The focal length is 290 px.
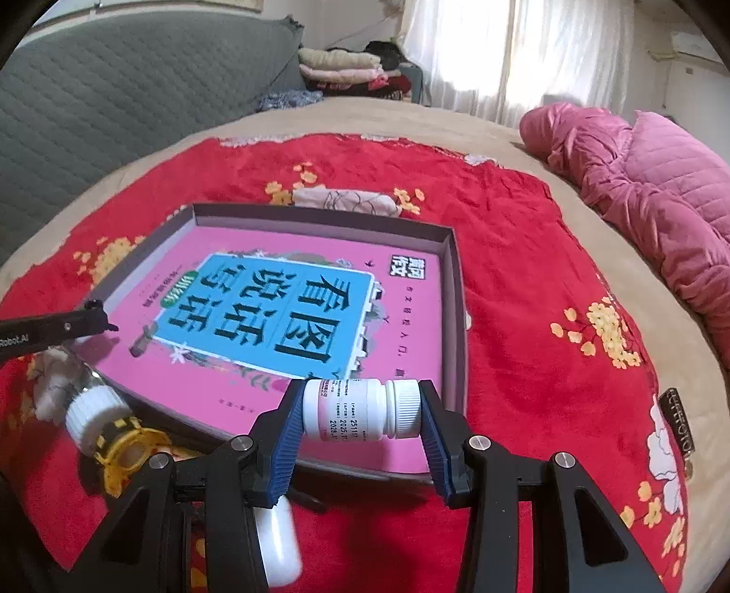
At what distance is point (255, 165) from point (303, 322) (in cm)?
38.4

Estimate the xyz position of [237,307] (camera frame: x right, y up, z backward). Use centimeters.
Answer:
(-10.0, -0.8, -21.3)

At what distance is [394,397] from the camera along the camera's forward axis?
0.337ft

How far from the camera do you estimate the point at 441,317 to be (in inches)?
8.43

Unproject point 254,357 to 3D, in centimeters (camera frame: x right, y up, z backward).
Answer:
(-7.3, -4.0, -18.1)

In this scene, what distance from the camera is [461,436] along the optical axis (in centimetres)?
7.7

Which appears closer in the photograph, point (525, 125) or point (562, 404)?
point (562, 404)

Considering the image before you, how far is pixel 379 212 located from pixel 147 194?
0.411 metres

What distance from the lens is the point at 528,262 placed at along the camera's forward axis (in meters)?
0.294

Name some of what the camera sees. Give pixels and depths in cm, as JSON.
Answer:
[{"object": "white pill bottle", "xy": [362, 410], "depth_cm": 10.0}, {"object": "red blanket", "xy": [534, 252], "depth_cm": 31.3}]

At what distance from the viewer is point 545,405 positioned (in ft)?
0.554

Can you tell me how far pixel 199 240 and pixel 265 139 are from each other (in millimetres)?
430

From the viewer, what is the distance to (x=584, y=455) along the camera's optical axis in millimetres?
134

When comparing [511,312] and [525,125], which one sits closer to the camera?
[511,312]

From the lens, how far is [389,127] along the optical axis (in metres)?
0.791

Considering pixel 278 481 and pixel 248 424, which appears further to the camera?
pixel 248 424

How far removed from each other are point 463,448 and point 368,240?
0.239 m

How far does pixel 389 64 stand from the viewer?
5.793ft
